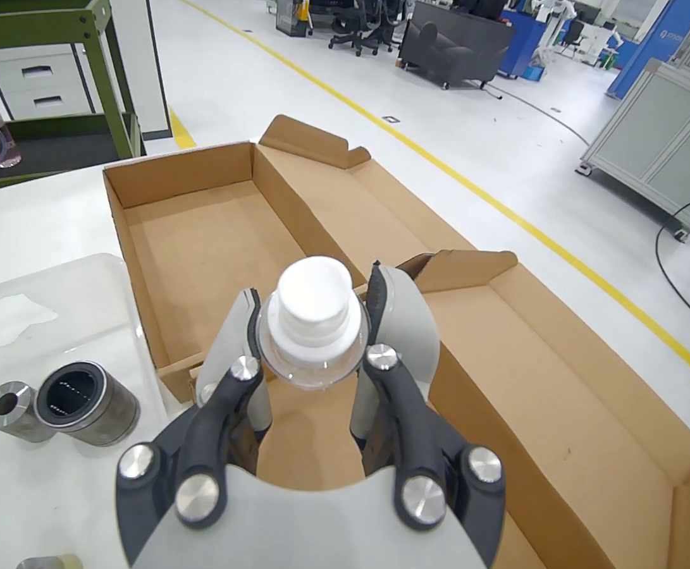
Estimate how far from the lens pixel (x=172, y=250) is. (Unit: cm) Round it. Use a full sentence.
The estimated depth of pixel (x=172, y=250) from the camera is 39 cm.
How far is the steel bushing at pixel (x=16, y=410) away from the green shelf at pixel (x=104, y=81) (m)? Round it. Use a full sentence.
The Euclidean distance from the steel bushing at pixel (x=16, y=410) to the green shelf at pixel (x=104, y=81) measures 0.69 m.
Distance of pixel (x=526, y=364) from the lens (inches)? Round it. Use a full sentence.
The depth of pixel (x=526, y=364) is 13 in.
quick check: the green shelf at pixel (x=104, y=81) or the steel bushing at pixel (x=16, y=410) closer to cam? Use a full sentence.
Of the green shelf at pixel (x=104, y=81) and the steel bushing at pixel (x=16, y=410), the one in front from the camera's view is the steel bushing.
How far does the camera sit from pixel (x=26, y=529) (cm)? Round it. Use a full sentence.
The depth of pixel (x=26, y=529) is 19 cm.
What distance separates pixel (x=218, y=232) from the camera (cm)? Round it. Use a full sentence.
The z-distance from the camera to pixel (x=218, y=232) is 42 cm.
